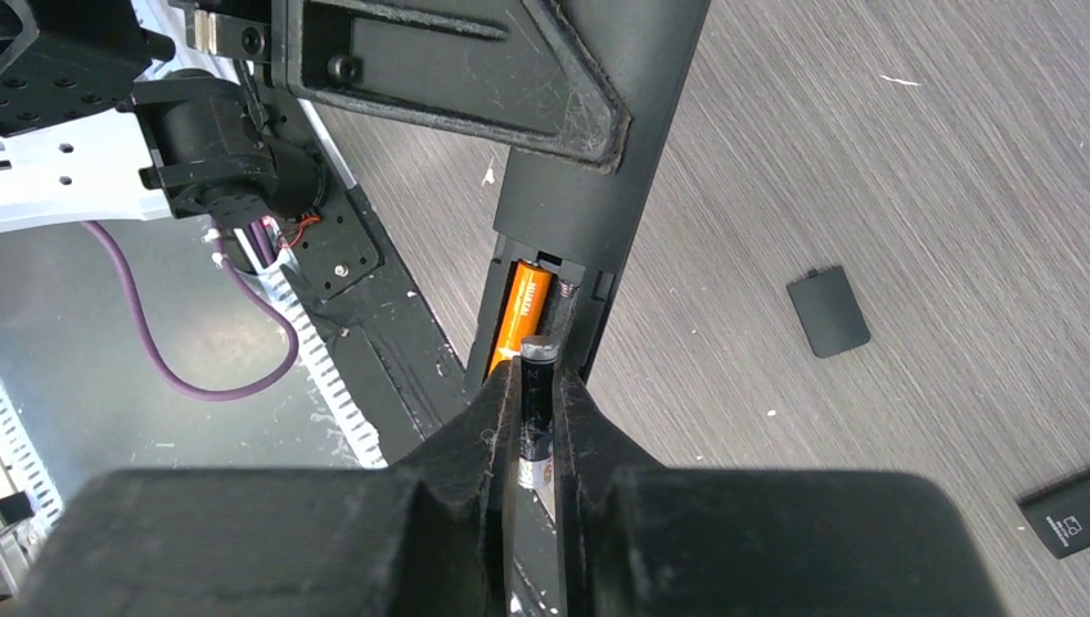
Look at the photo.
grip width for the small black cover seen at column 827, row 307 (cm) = 3.9
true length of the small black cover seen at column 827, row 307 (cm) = 5.8
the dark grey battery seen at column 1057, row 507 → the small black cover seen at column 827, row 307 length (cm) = 18.7
